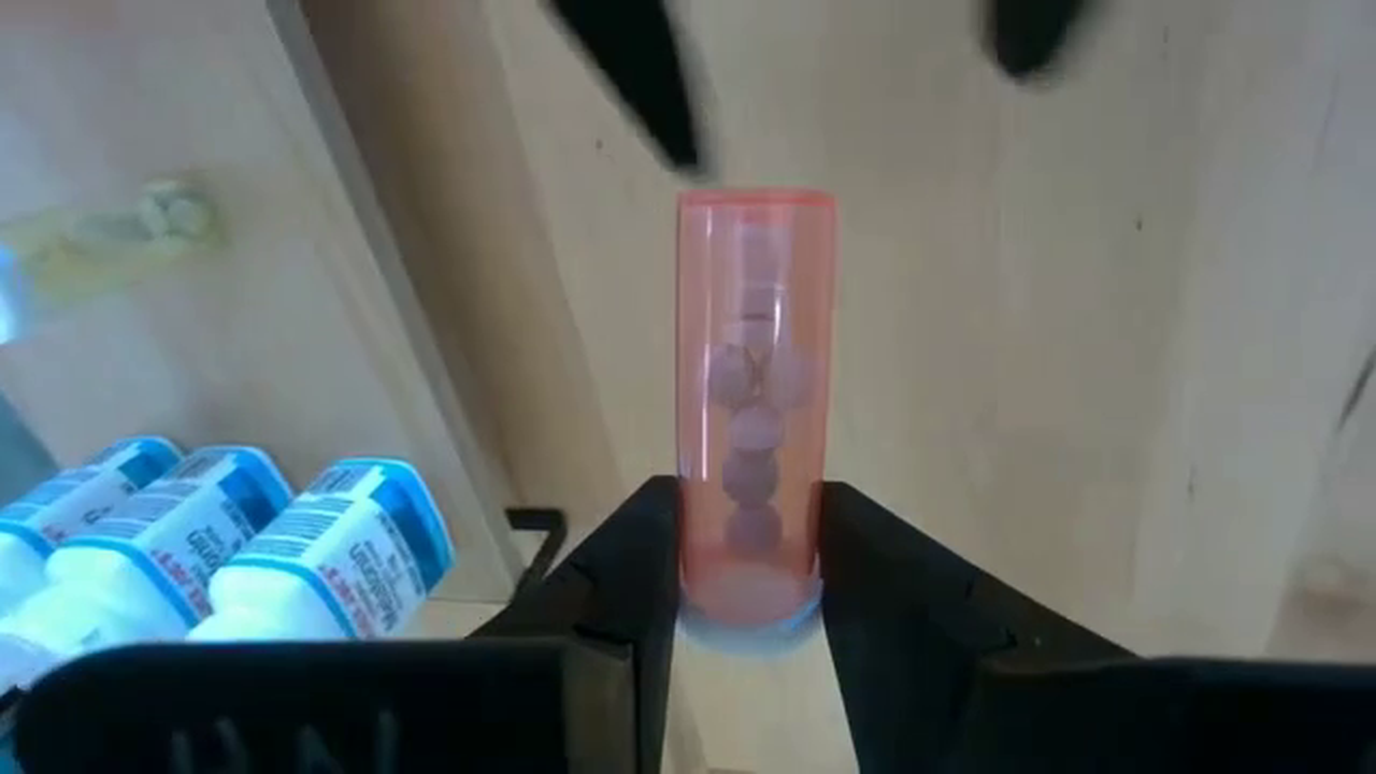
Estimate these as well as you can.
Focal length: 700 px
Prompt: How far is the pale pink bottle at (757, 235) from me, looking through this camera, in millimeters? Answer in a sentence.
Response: The pale pink bottle at (757, 235) appears at a camera distance of 95 millimeters.

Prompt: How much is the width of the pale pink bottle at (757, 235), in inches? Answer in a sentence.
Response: The pale pink bottle at (757, 235) is roughly 0.9 inches across.

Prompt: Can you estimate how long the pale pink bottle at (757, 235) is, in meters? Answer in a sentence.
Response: Judging from the image, the pale pink bottle at (757, 235) is about 0.062 meters long.

